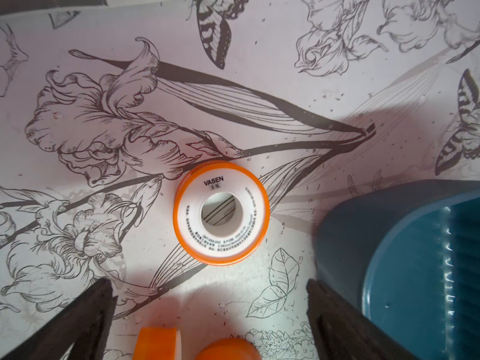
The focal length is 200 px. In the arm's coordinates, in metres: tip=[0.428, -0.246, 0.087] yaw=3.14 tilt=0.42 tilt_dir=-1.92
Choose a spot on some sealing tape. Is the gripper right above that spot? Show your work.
Sealing tape: at (219, 245)
Where the gripper would land: (201, 246)
Offset right in the image: about 0.014 m
Offset up in the image: about 0.000 m
Image right, in the arm's axes = (cos(yaw), sin(yaw)) = (cos(3.14), sin(3.14)) = (-1.000, 0.002)
Image up, in the arm's axes = (-sin(yaw), cos(yaw)) = (-0.002, -1.000)
Move = offset right * image right + offset up * image up = 0.014 * (-1.000, 0.002) + 0.000 * (-0.002, -1.000) = (-0.014, 0.000) m
Goal = tip + move = (0.428, -0.246) + (-0.014, 0.000) = (0.414, -0.246) m
Length of the move = sqrt((-0.014)^2 + 0.000^2) = 0.014 m
Lined up (within 0.02 m)? 0.014 < 0.02, so yes
